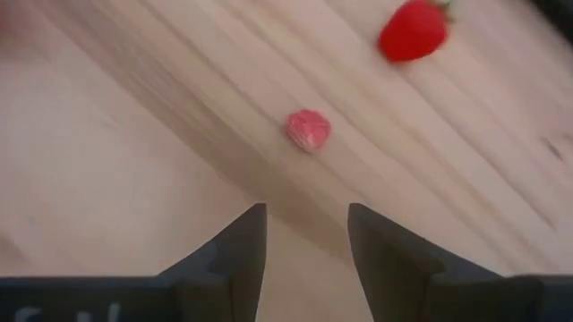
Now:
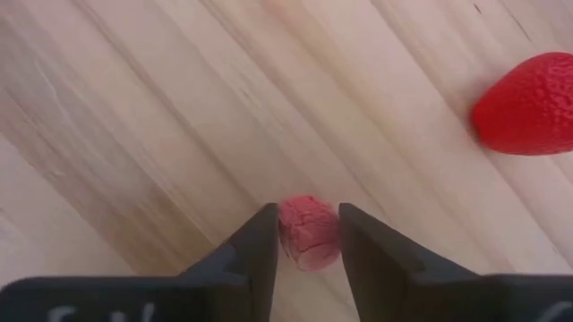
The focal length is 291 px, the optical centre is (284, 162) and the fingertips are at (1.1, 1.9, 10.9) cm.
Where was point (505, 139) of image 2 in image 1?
[398, 52]
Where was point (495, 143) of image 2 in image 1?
[394, 56]
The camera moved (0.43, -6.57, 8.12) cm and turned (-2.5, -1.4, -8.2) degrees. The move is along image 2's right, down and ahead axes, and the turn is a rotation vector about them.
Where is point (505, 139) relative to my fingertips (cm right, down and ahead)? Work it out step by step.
Match in image 1: (398, 52)
Lens distortion: small
Without the rotation = (398, 52) rotated by (2.5, 1.4, 8.2) degrees = (424, 55)
Shift in y = 55 - 139 = -84 px
Pixels from centre = 55 - 162 = -107 px
Depth = (focal length * move down - pixels from centre * move ahead) / shift = (291 * (-6.57) - (-107) * 8.12) / (-84) = (-1911.87 - (-868.84)) / (-84) = -1043.03 / (-84) = 12.4 cm
Right of the camera = (x - centre x) * depth / focal length = (505 - 284) * 12.4 / 291 = 9.4 cm
Down from the camera = (y - centre y) * depth / focal length = (139 - 162) * 12.4 / 291 = -1.0 cm
Offset = (right, down, depth) - fingertips = (9.4, -1.0, 12.4) - (1.1, 1.9, 10.9) = (8.3, -2.9, 1.5) cm
Between the fingers? no
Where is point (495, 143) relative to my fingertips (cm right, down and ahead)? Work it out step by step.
Match in image 1: (394, 56)
Lens distortion: small
Without the rotation = (394, 56) rotated by (2.5, 1.4, 8.2) degrees = (419, 58)
Shift in y = 58 - 143 = -85 px
Pixels from centre = 58 - 162 = -104 px
Depth = (focal length * move down - pixels from centre * move ahead) / shift = (291 * (-6.57) - (-104) * 8.12) / (-85) = (-1911.87 - (-844.48)) / (-85) = -1067.39 / (-85) = 12.6 cm
Right of the camera: about 9.3 cm
Down from the camera: about -0.8 cm
Offset = (right, down, depth) - fingertips = (9.3, -0.8, 12.6) - (1.1, 1.9, 10.9) = (8.2, -2.7, 1.7) cm
Between the fingers? no
